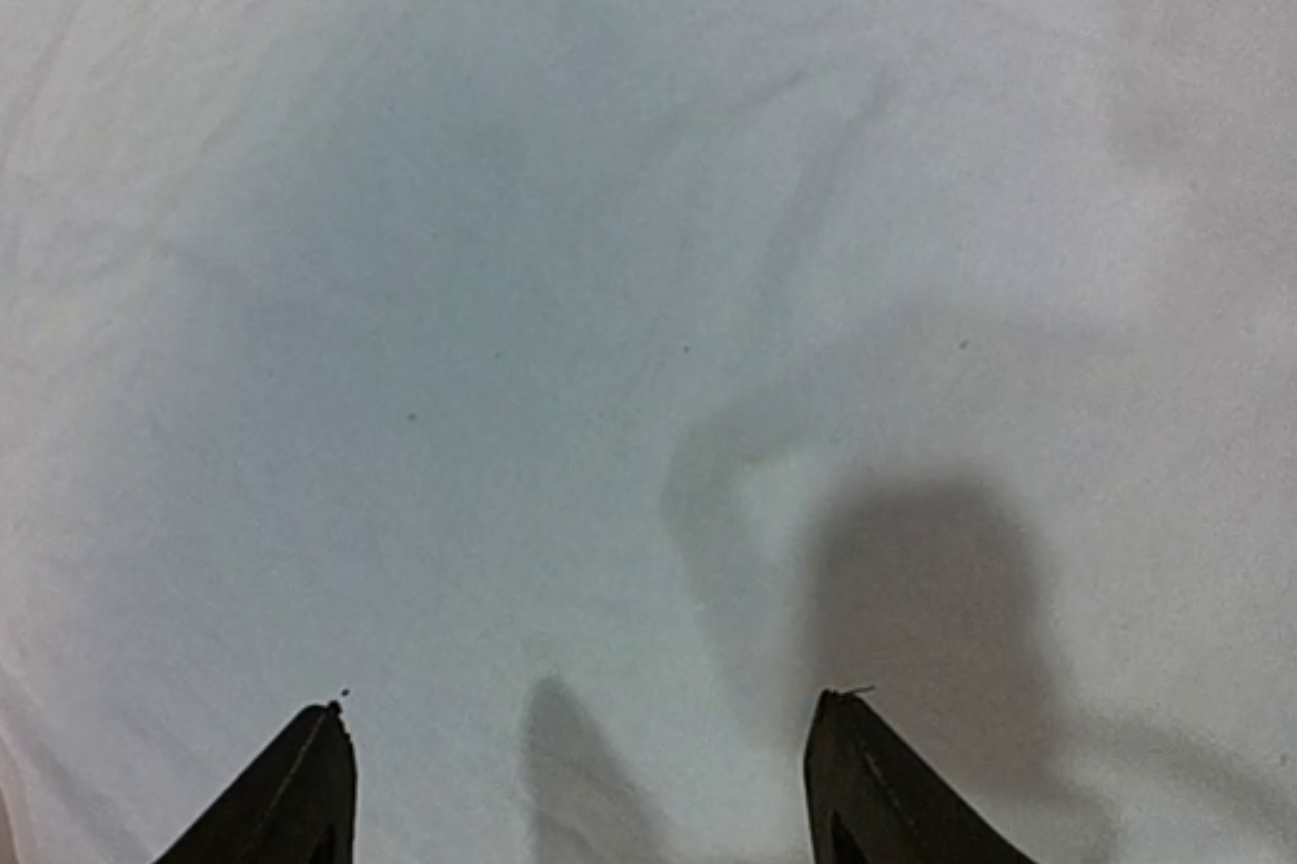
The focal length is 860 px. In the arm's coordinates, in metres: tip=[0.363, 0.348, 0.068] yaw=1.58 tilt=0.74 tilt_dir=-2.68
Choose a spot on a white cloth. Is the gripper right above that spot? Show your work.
White cloth: at (575, 258)
Where the gripper would land: (697, 662)
Gap right in the image ≈ -0.020 m
Gap up in the image ≈ 0.077 m
Image right, in the arm's axes = (cos(yaw), sin(yaw)) = (cos(1.58), sin(1.58)) = (-0.009, 1.000)
Image up, in the arm's axes = (-sin(yaw), cos(yaw)) = (-1.000, -0.009)
Move = gap right * image right + gap up * image up = -0.020 * (-0.009, 1.000) + 0.077 * (-1.000, -0.009) = (-0.077, -0.021) m
Goal = tip + move = (0.363, 0.348) + (-0.077, -0.021) = (0.286, 0.327) m
Length of the move = sqrt((-0.077)^2 + (-0.021)^2) = 0.080 m
Lined up (within 0.02 m)? 0.080 >= 0.02, so no
